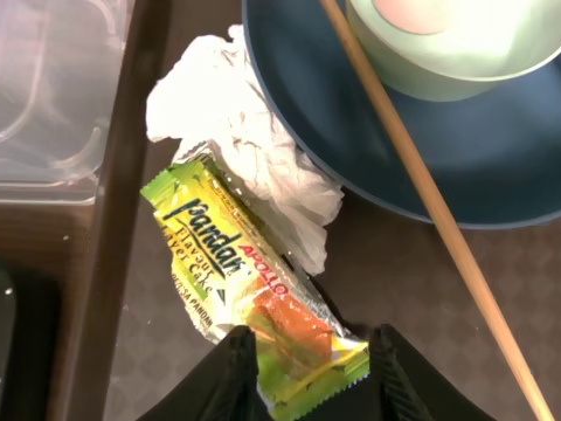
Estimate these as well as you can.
Between the spot at (300, 137) and the yellow-green-orange snack wrapper at (229, 275), the nearer to the camera turns out to be the spot at (300, 137).
From the lens, the spot at (554, 393) is about 0.184 m away.
Weighing the crumpled white tissue at (248, 139) against the spot at (402, 366) for camera distance, the nearer is the spot at (402, 366).
Going straight from the yellow-green-orange snack wrapper at (229, 275) to the crumpled white tissue at (248, 139) covers 0.066 m.
The camera sees the spot at (290, 331) at a depth of 0.183 m.
